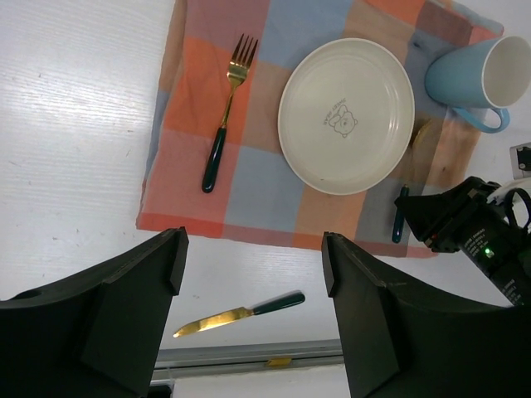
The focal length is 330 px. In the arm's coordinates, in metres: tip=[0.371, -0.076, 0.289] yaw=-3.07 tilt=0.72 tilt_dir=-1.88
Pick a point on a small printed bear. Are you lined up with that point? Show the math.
Small printed bear: at (340, 126)
Where the gripper would land if it went straight down: (193, 169)
Error right in the image ≈ 0.197 m
Error up in the image ≈ 0.053 m
Image right, in the arm's axes = (cos(yaw), sin(yaw)) = (cos(-3.07), sin(-3.07)) = (-0.997, -0.072)
Image up, in the arm's axes = (-sin(yaw), cos(yaw)) = (0.072, -0.997)
Move = error right · image right + error up · image up = 0.197 · (-0.997, -0.072) + 0.053 · (0.072, -0.997) = (-0.193, -0.067) m
Goal = tip + move = (0.371, -0.076) + (-0.193, -0.067) = (0.178, -0.143) m
Length of the move = √((-0.193)² + (-0.067)²) = 0.204 m
Lined up (within 0.02 m)? 0.204 ≥ 0.02, so no
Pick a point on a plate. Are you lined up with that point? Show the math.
Plate: at (365, 157)
Where the gripper would land if it went straight down: (193, 169)
Error right in the image ≈ 0.241 m
Error up in the image ≈ 0.011 m
Image right, in the arm's axes = (cos(yaw), sin(yaw)) = (cos(-3.07), sin(-3.07)) = (-0.997, -0.072)
Image up, in the arm's axes = (-sin(yaw), cos(yaw)) = (0.072, -0.997)
Move = error right · image right + error up · image up = 0.241 · (-0.997, -0.072) + 0.011 · (0.072, -0.997) = (-0.239, -0.028) m
Goal = tip + move = (0.371, -0.076) + (-0.239, -0.028) = (0.132, -0.104) m
Length of the move = √((-0.239)² + (-0.028)²) = 0.241 m
Lined up (within 0.02 m)? 0.241 ≥ 0.02, so no
